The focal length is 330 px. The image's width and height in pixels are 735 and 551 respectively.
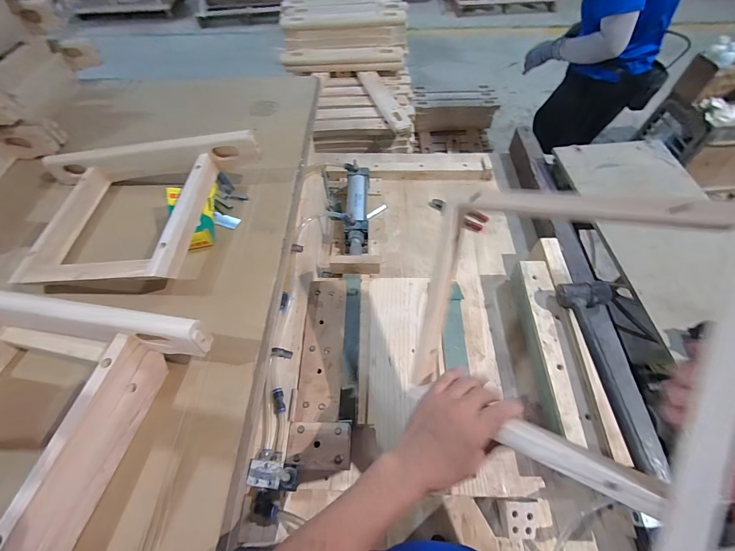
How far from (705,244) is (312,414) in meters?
0.830

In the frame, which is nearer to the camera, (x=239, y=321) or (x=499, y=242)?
(x=239, y=321)

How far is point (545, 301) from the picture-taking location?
0.667m

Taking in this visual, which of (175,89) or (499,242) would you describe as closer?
(499,242)

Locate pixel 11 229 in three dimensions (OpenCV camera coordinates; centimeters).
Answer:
(-81.4, -10.6, 74.3)

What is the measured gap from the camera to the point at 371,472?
36.3 cm

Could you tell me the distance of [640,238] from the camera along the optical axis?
25.77 inches

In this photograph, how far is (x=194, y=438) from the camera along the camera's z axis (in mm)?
463

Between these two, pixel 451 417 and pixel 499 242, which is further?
pixel 499 242

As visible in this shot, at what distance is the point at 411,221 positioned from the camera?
2.846 ft

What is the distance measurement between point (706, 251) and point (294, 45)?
1461mm

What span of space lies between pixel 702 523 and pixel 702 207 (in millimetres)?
272

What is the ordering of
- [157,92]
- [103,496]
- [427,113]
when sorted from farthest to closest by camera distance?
[427,113], [157,92], [103,496]

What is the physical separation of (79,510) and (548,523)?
0.677 meters

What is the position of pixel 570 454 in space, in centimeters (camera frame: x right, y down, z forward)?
(21.3, 18.8, 34.1)

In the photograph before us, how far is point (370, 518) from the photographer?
1.102 feet

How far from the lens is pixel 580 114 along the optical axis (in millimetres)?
1274

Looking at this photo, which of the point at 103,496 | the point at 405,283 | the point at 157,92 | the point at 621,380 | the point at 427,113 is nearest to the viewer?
the point at 103,496

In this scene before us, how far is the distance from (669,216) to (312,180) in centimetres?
71.5

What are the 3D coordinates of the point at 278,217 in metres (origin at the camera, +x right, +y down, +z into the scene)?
(-0.184, -0.120, 0.675)

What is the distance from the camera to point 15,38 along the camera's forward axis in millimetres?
819

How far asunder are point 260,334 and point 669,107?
2.177m

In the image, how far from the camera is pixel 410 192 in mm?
943
